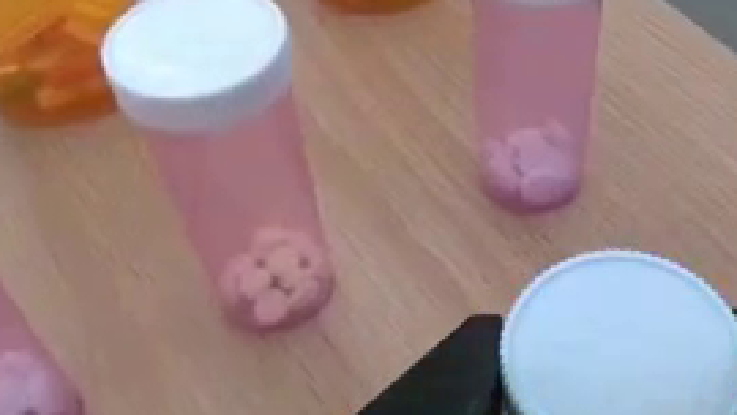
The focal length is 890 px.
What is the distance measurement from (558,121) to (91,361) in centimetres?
9.7

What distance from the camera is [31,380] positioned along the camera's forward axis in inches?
5.91

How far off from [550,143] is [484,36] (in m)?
0.027

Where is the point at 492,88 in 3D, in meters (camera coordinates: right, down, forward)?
(0.024, -0.022, 0.163)

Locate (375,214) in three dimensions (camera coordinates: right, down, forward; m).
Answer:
(0.002, 0.001, 0.188)

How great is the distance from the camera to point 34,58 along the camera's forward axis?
0.203m

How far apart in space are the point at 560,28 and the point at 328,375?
74mm

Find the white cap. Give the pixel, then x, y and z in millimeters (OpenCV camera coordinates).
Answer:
(626, 361), at (26, 16, 87)

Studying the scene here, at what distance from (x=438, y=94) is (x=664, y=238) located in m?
0.065

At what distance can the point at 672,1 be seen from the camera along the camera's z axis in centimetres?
177.0

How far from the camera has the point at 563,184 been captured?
178mm

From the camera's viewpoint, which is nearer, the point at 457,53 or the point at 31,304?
the point at 31,304

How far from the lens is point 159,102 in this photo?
0.418 ft

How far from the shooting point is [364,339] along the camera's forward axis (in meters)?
0.168

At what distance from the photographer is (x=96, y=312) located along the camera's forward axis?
180 millimetres

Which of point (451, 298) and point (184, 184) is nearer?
point (184, 184)

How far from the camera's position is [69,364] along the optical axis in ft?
0.570
